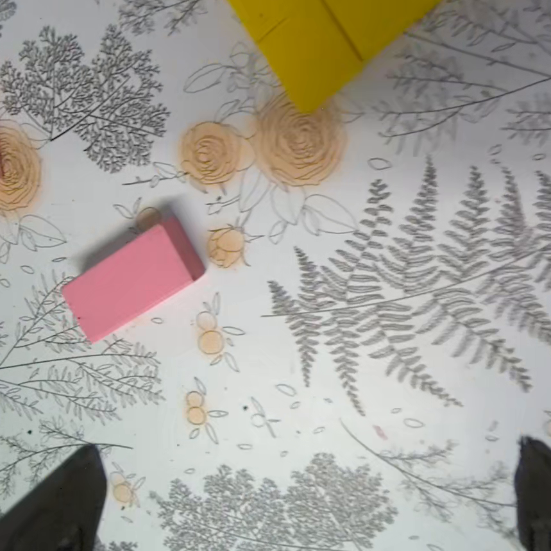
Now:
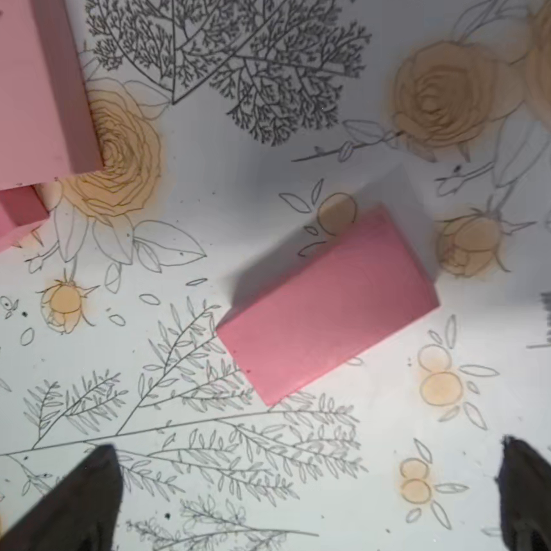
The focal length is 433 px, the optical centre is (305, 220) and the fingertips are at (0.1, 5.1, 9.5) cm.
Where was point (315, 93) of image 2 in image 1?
[137, 143]
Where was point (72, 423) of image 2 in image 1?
out of view
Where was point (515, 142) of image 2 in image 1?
[250, 185]
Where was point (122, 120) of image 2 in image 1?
[17, 148]
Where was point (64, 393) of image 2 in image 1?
out of view
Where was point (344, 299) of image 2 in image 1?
[138, 273]
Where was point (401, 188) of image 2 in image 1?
[187, 207]
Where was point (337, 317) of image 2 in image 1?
[134, 284]
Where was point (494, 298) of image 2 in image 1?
[241, 282]
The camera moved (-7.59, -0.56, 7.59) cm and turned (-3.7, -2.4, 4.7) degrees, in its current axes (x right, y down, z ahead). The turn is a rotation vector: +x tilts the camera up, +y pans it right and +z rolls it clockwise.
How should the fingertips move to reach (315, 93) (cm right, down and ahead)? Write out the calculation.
Match in image 1: (137, 143)
Lens distortion: small
Corrected for the turn = (137, 143) rotated by (3.7, 2.4, -4.7) degrees = (149, 129)
Parallax in x = 149 - 315 = -166 px
Pixels from centre = 149 - 305 = -156 px
Depth = (focal length * move right - pixels from centre * move ahead) / parallax = (433 * (-7.59) - (-156) * 7.59) / (-166) = (-3286.47 - (-1184.04)) / (-166) = -2102.43 / (-166) = 12.7 cm
Right of the camera: about 0.3 cm
Down from the camera: about -3.5 cm
From the fingertips = (right, down, depth) - fingertips = (0.3, -3.5, 12.7) - (0.1, 5.1, 9.5) = (0.2, -8.6, 3.2) cm
Is that point where the fingertips would close? no
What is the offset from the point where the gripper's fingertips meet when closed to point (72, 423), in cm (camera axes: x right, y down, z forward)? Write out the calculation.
Match in image 1: out of view, so can't triangulate
Depth: about 16.8 cm
Right of the camera: about -9.1 cm
Down from the camera: about 7.4 cm
From the fingertips = (right, down, depth) - fingertips = (-9.1, 7.4, 16.8) - (0.1, 5.1, 9.5) = (-9.2, 2.3, 7.3) cm
Is that point where the fingertips would close? no
